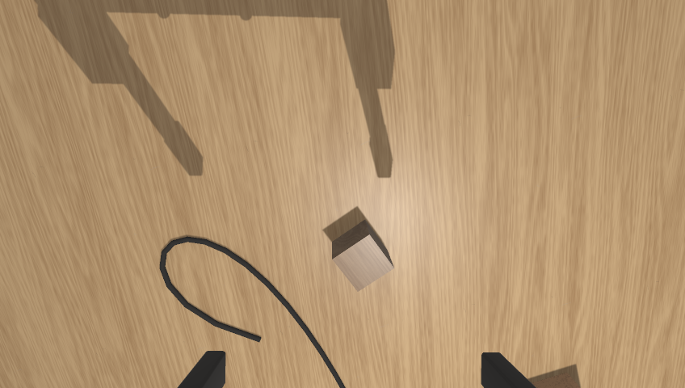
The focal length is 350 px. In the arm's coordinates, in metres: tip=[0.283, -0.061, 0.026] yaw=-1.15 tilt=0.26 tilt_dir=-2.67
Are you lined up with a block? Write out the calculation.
Block: at (361, 255)
Where the gripper would land: (344, 253)
Error right in the picture ≈ 0.012 m
Error up in the picture ≈ -0.002 m
Picture right, in the arm's axes = (cos(yaw), sin(yaw)) = (cos(-1.15), sin(-1.15)) = (0.408, -0.913)
Picture up, in the arm's axes = (-sin(yaw), cos(yaw)) = (0.913, 0.408)
Move = error right × picture right + error up × picture up = 0.012 × (0.408, -0.913) + (-0.002) × (0.913, 0.408) = (0.003, -0.012) m
Target = tip + move = (0.283, -0.061) + (0.003, -0.012) = (0.286, -0.073) m
Distance to move = √(0.003² + (-0.012)²) = 0.012 m
Lined up (within 0.02 m)? 0.012 < 0.02, so yes
